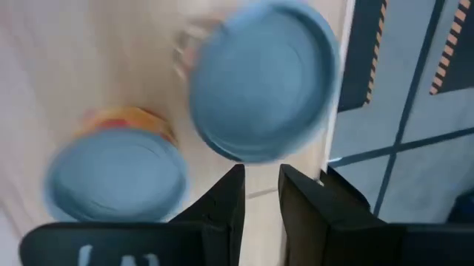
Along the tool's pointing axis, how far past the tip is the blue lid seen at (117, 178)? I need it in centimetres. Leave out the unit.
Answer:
3.4
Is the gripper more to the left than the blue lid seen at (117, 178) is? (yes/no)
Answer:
No.
